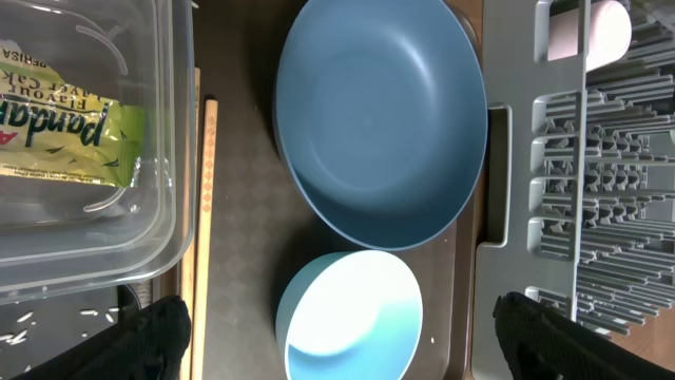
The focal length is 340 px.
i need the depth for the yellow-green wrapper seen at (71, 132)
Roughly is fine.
16 centimetres.

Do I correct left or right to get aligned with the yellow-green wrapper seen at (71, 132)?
Left.

